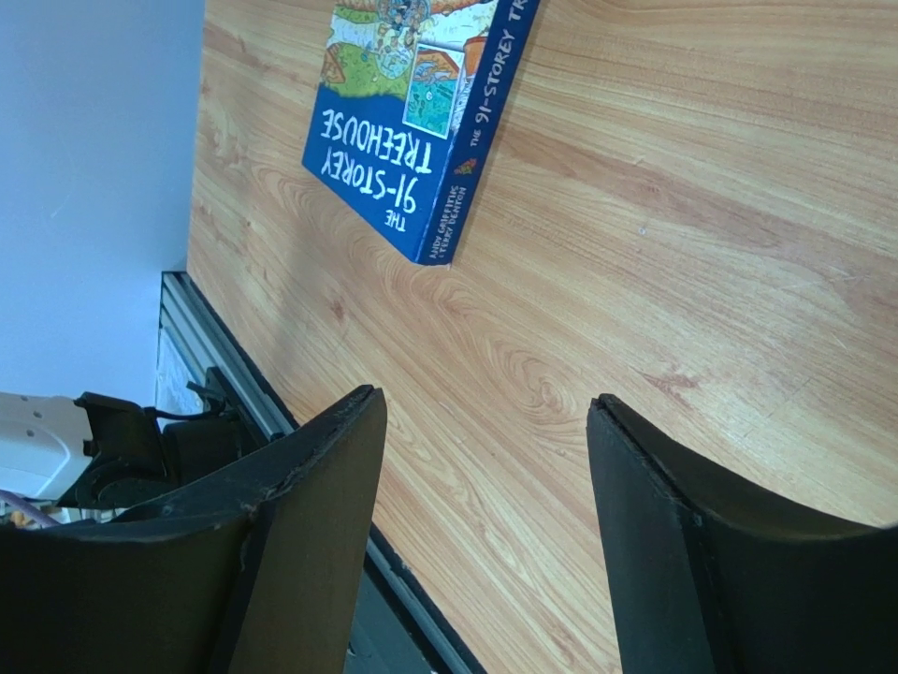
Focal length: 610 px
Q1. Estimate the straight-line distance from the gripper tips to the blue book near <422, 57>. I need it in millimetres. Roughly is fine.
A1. 206 mm

